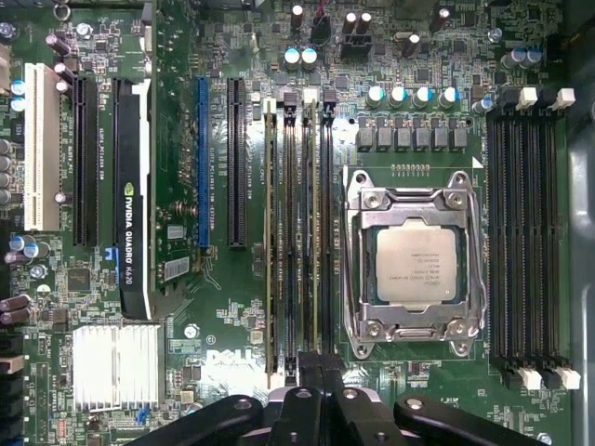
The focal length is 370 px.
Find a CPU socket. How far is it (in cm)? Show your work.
Position in the image: (414, 287)
Opposite edges: (341, 262), (480, 260)
Size in the image = sqrt((480 - 341)^2 + (262 - 260)^2) = 139 px
Actual size: about 7.6 cm
Distance = focal length * actual size / size in the image = 370 * 7.6 / 139 = 20.2 cm
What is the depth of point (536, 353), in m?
0.200
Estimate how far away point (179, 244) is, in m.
0.159
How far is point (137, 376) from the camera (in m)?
0.191
